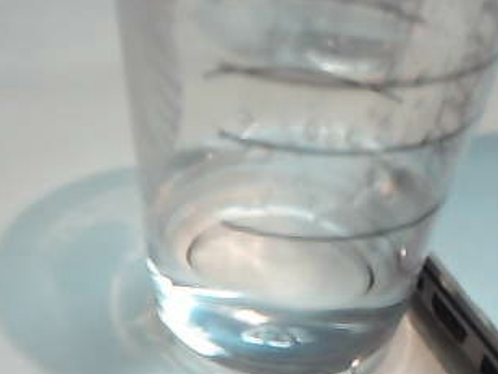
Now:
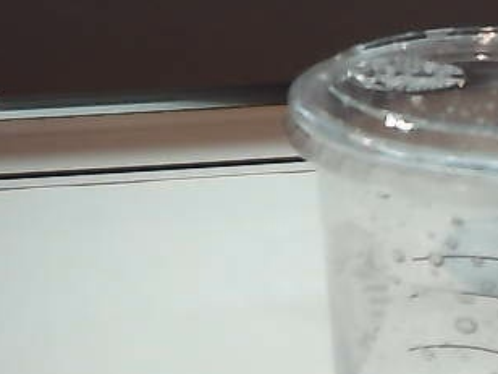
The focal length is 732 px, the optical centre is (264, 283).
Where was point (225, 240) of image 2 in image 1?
out of view
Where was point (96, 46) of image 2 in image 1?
out of view
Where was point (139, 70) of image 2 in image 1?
out of view
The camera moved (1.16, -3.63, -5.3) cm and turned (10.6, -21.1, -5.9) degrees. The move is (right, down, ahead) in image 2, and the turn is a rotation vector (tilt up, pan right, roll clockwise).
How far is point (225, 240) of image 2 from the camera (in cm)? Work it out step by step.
Same point in image 1: out of view, so can't triangulate
Depth by eye: about 42.8 cm
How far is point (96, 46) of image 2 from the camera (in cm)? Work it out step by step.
Same point in image 1: out of view, so can't triangulate
Depth by eye: about 58.5 cm
